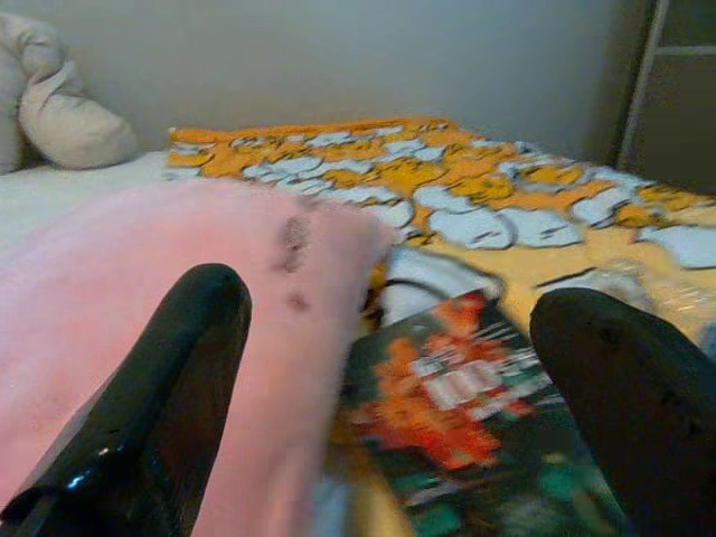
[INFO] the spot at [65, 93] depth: 0.945 metres
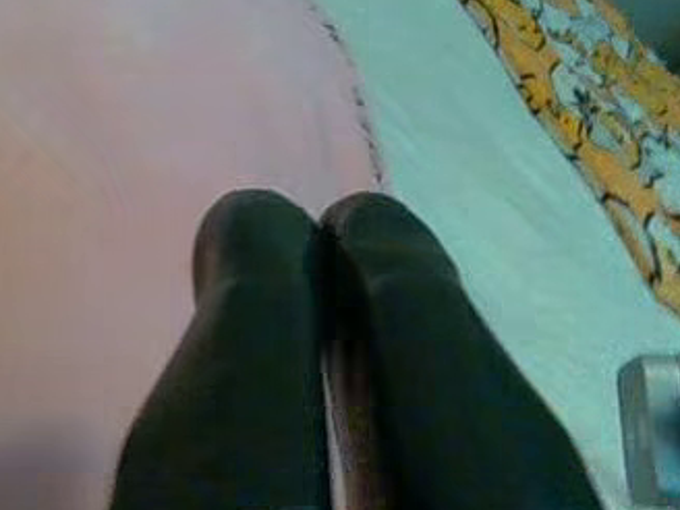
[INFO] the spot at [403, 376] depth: 0.070 metres
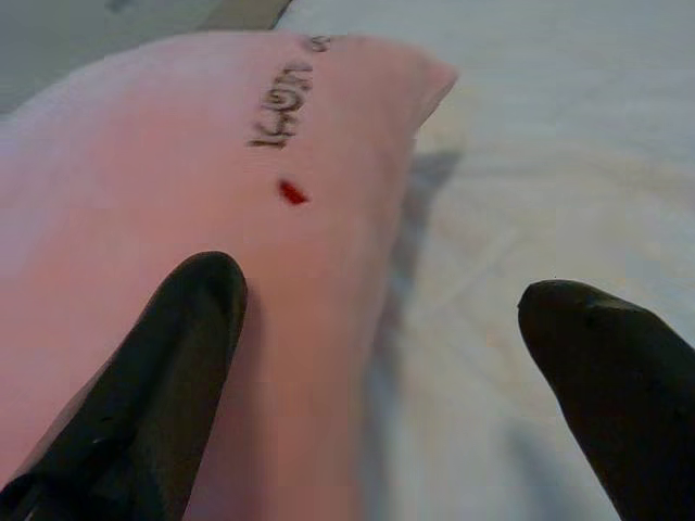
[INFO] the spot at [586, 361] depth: 0.081 metres
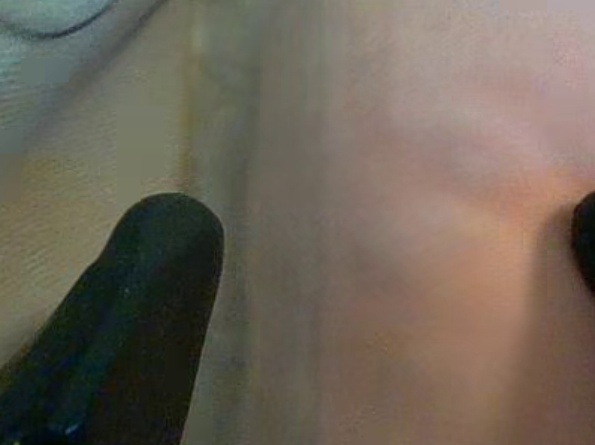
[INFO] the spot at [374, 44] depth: 0.125 metres
